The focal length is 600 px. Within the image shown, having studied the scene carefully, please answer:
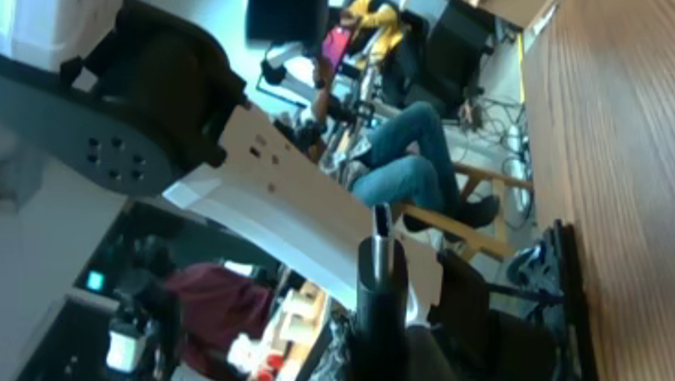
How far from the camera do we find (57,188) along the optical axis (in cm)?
452.5

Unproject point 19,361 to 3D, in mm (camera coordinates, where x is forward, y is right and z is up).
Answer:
(3992, -1953, -1046)

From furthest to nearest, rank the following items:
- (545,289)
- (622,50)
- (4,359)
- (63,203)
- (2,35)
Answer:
(63,203)
(4,359)
(622,50)
(545,289)
(2,35)

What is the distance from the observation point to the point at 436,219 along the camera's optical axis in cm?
212.8

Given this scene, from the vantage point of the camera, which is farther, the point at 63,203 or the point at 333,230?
the point at 63,203

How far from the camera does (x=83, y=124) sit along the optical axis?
0.308 m

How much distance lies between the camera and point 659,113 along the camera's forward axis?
500mm

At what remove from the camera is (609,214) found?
52.2cm

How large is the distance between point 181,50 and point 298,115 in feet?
6.876

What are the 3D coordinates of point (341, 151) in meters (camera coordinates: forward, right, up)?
(2.292, 0.020, 0.151)

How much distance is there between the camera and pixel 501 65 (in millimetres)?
3336

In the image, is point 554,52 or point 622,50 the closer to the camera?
point 622,50

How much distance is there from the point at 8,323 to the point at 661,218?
4.356 m

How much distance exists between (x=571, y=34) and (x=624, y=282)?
0.402m

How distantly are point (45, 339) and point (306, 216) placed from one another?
13.965 feet

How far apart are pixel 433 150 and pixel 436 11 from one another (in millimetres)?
1658

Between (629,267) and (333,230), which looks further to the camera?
(629,267)

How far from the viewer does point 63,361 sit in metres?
4.072

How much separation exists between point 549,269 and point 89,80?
1.366 feet

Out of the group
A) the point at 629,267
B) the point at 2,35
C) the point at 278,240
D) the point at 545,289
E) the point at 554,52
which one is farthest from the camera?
the point at 554,52

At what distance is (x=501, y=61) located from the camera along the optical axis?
11.046 ft

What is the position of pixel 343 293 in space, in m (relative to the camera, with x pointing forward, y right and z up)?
(0.410, 0.005, -0.068)

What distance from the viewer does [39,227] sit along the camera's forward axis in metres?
4.369
